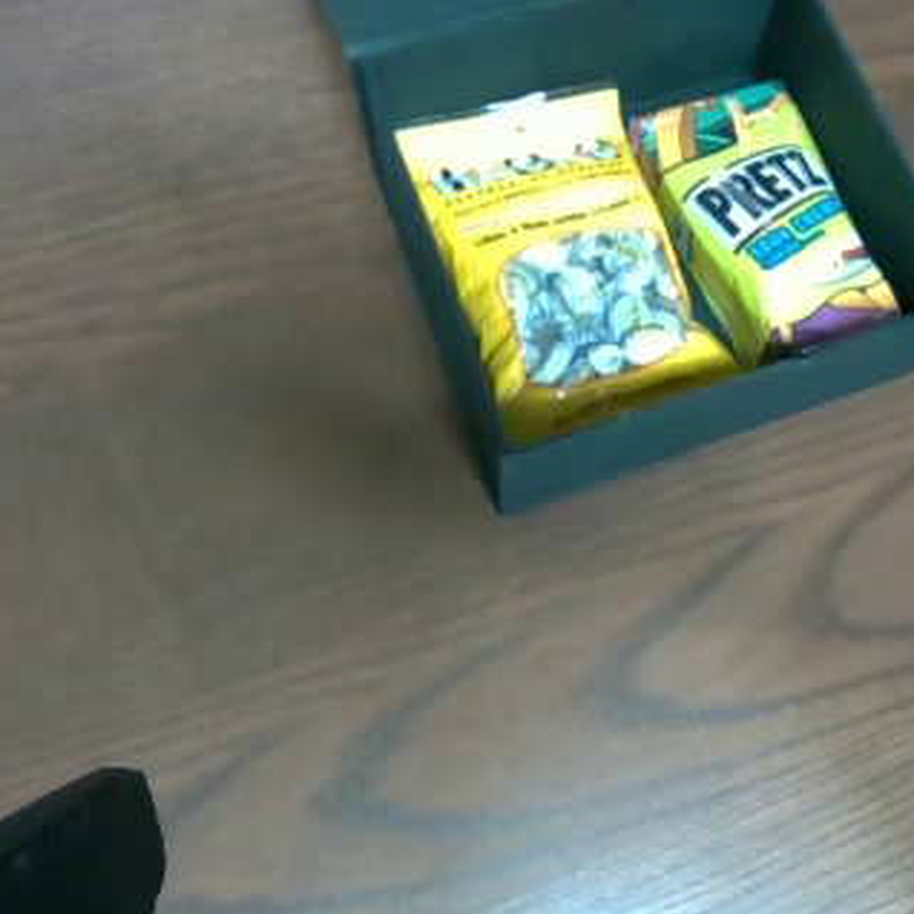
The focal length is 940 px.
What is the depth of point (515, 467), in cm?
34.0
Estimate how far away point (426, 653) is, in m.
0.386
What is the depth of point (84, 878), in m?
0.082
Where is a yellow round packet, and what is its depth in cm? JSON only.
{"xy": [550, 231], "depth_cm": 40.4}
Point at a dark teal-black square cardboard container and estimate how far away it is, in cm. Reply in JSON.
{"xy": [467, 41], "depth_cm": 38.5}
